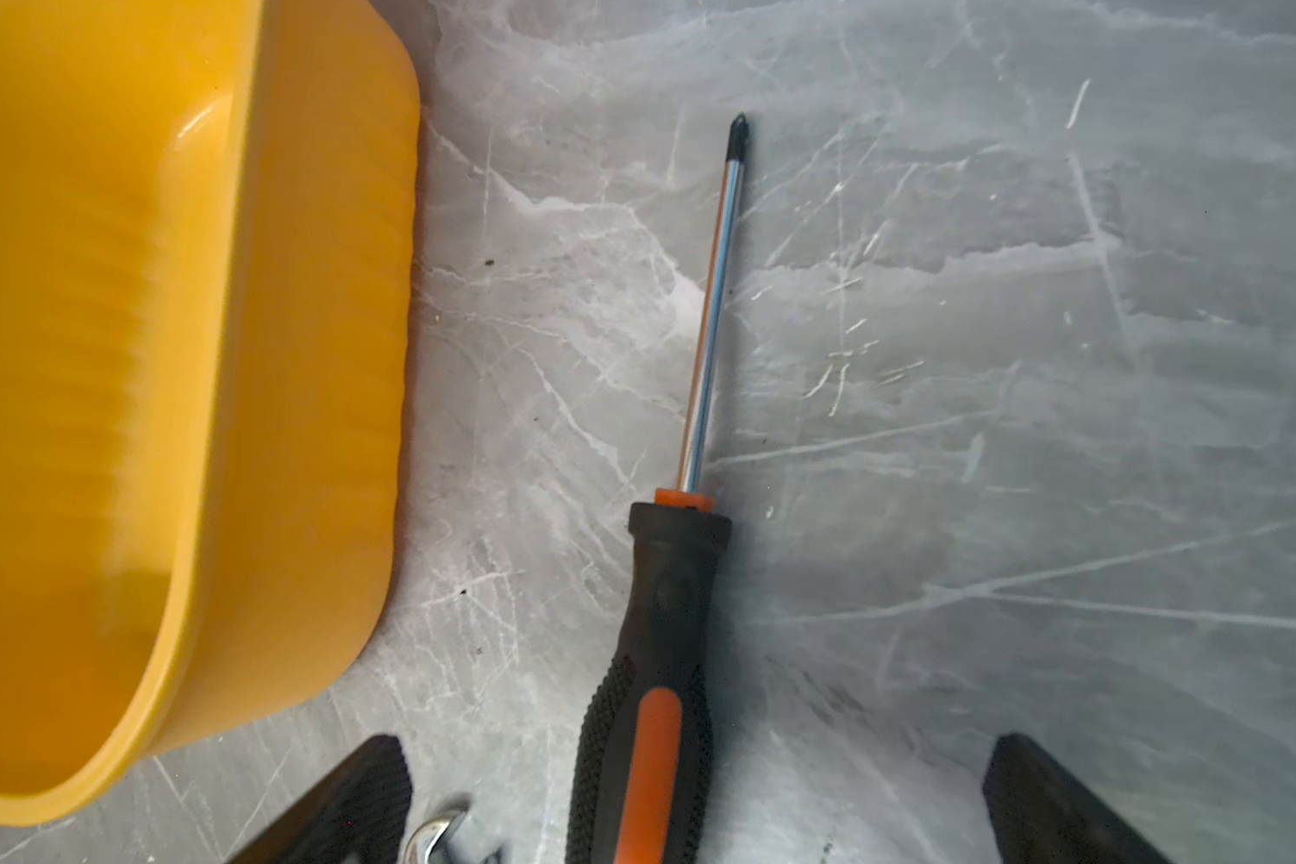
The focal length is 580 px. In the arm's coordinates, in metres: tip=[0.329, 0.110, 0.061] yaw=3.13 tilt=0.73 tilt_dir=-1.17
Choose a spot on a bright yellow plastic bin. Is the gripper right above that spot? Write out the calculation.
Bright yellow plastic bin: at (159, 200)
Spot straight below the gripper: (774, 697)
Gap right in the picture ≈ -0.255 m
Gap up in the picture ≈ 0.171 m
Picture right, in the arm's axes = (cos(yaw), sin(yaw)) = (cos(3.13), sin(3.13)) = (-1.000, 0.012)
Picture up, in the arm's axes = (-sin(yaw), cos(yaw)) = (-0.012, -1.000)
Move = gap right × picture right + gap up × picture up = -0.255 × (-1.000, 0.012) + 0.171 × (-0.012, -1.000) = (0.253, -0.174) m
Goal = tip + move = (0.329, 0.110) + (0.253, -0.174) = (0.582, -0.064) m
Distance to move = √(0.253² + (-0.174)²) = 0.307 m
Lined up (within 0.02 m)? 0.307 ≥ 0.02, so no
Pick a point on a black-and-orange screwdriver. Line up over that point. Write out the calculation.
Black-and-orange screwdriver: at (648, 742)
Spot straight below the gripper: (774, 697)
Gap right in the picture ≈ -0.021 m
Gap up in the picture ≈ -0.004 m
Picture right, in the arm's axes = (cos(yaw), sin(yaw)) = (cos(3.13), sin(3.13)) = (-1.000, 0.012)
Picture up, in the arm's axes = (-sin(yaw), cos(yaw)) = (-0.012, -1.000)
Move = gap right × picture right + gap up × picture up = -0.021 × (-1.000, 0.012) + (-0.004) × (-0.012, -1.000) = (0.021, 0.004) m
Goal = tip + move = (0.329, 0.110) + (0.021, 0.004) = (0.350, 0.114) m
Distance to move = √(0.021² + 0.004²) = 0.021 m
Lined up before moving (within 0.02 m)? 0.021 ≥ 0.02, so no
